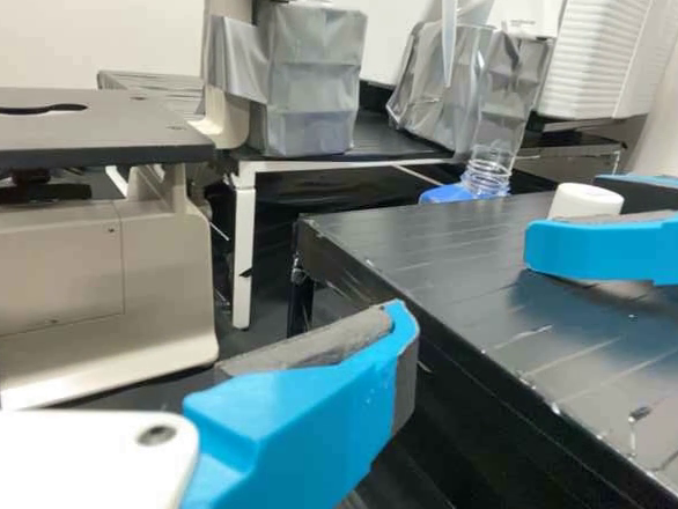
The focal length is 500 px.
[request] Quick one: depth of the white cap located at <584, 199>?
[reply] Estimated at 0.310 metres.
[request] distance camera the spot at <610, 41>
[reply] Approximately 0.522 metres.
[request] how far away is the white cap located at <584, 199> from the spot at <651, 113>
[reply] Just about 0.540 metres.
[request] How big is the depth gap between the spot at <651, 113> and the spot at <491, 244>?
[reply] Looks like 0.440 metres.
